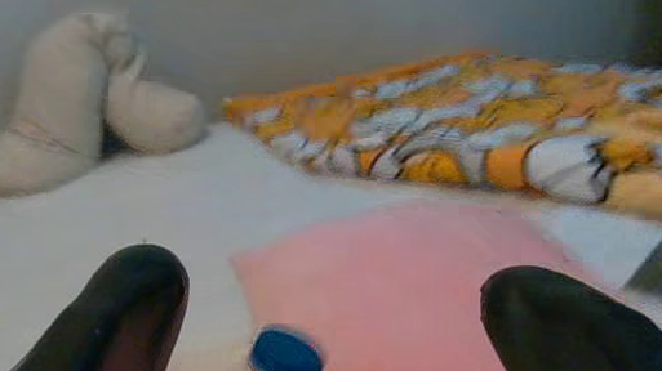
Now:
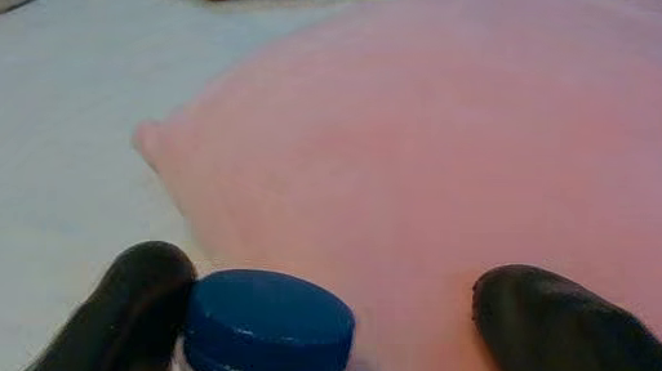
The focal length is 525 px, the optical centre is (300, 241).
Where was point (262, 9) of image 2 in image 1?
[344, 185]
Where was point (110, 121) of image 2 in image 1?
[218, 245]
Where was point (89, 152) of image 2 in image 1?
[199, 263]
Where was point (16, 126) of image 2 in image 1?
[155, 237]
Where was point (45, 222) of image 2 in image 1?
hidden
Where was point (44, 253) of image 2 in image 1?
hidden
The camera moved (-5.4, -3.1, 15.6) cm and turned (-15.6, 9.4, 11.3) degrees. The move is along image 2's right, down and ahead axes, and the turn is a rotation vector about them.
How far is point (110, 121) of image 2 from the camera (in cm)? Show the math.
In image 1: (218, 245)
Lens distortion: small
Corrected for the turn = (218, 245) rotated by (15.6, -9.4, -11.3) degrees = (110, 123)
Parallax in y = 123 - 121 = 2 px, too small to triangulate
Estimated depth ~ 48.3 cm
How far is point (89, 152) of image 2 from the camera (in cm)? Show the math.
In image 1: (199, 263)
Lens distortion: small
Corrected for the turn = (199, 263) rotated by (15.6, -9.4, -11.3) degrees = (95, 146)
Parallax in x = 95 - 89 = 6 px, too small to triangulate
Estimated depth ~ 45.3 cm
